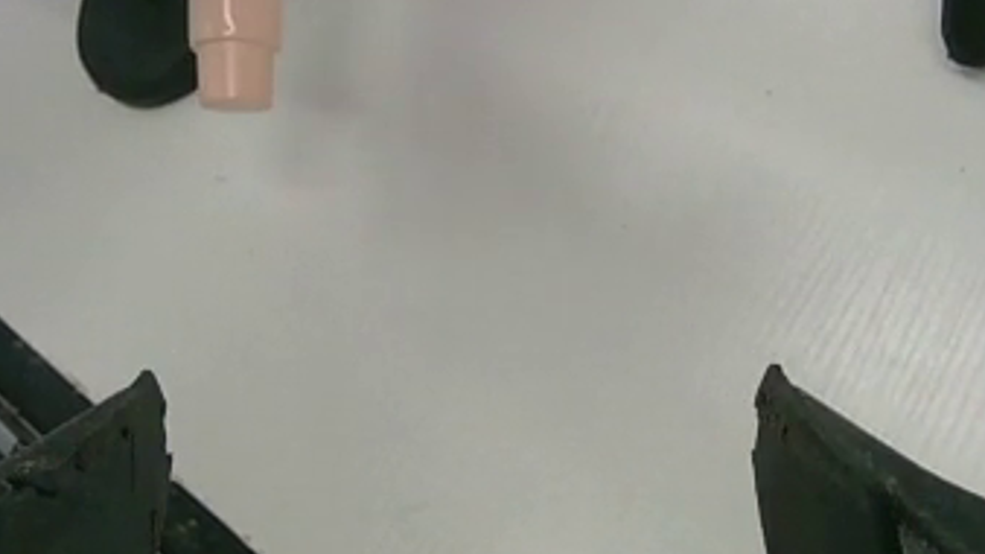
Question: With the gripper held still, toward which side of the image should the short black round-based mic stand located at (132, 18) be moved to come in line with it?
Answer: right

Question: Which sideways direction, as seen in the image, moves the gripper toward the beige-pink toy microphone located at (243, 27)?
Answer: left

